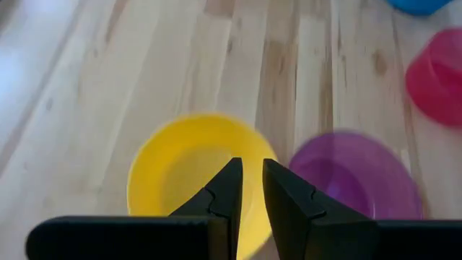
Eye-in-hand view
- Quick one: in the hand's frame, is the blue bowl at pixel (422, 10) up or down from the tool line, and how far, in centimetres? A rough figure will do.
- In the gripper's own frame, the vertical correction needed to align with the blue bowl at pixel (422, 10) is 11 cm up.
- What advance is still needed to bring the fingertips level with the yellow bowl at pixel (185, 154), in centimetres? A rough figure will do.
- I'd say 11 cm.
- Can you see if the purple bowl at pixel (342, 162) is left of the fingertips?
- no
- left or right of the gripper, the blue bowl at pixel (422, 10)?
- Right for the blue bowl at pixel (422, 10).
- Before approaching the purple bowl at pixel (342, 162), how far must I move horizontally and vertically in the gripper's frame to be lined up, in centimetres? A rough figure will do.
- To center the purple bowl at pixel (342, 162) on the tool axis, the gripper moves 11 cm to the right and 6 cm down.
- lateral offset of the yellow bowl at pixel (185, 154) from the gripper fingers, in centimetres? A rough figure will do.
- Roughly 6 cm to the left for the yellow bowl at pixel (185, 154).
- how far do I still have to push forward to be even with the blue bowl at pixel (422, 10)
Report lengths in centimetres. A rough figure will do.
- Around 27 cm forward.
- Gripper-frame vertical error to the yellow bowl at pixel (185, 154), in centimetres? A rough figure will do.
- The gripper's vertical error to the yellow bowl at pixel (185, 154), expressed in its own frame, is 4 cm down.
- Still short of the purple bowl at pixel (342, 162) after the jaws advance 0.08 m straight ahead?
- yes
